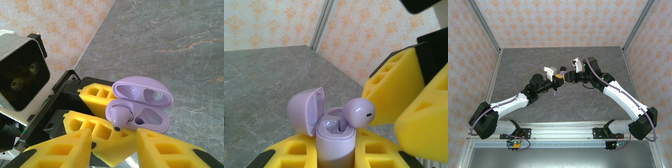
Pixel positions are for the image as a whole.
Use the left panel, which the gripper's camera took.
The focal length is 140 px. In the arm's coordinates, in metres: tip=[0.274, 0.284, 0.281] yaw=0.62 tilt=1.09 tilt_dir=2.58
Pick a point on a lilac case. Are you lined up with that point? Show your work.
Lilac case: pixel (159, 122)
Where the gripper would land if lowered vertically: (118, 135)
Offset right in the image ≈ 0.025 m
Offset up in the image ≈ 0.008 m
Image right, in the arm's axes = (cos(yaw), sin(yaw)) = (cos(0.62), sin(0.62)) = (0.814, 0.581)
Image up, in the arm's axes = (-sin(yaw), cos(yaw)) = (-0.581, 0.814)
Move = offset right · image right + offset up · image up = 0.025 · (0.814, 0.581) + 0.008 · (-0.581, 0.814) = (0.016, 0.021) m
New position = tip + move = (0.274, 0.284) + (0.016, 0.021) = (0.290, 0.305) m
Length of the move = √(0.016² + 0.021²) = 0.026 m
Lined up (within 0.02 m)? 0.026 ≥ 0.02, so no
